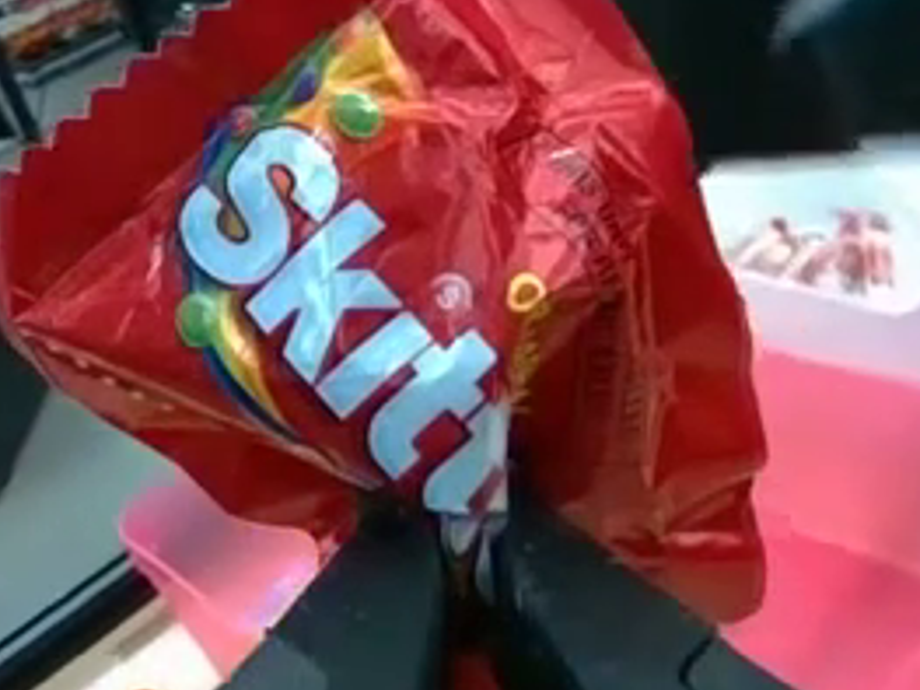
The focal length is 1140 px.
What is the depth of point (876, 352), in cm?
38.9
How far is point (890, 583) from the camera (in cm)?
35.6
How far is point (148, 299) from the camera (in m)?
0.101
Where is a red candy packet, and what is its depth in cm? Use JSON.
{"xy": [397, 229], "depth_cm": 9.7}
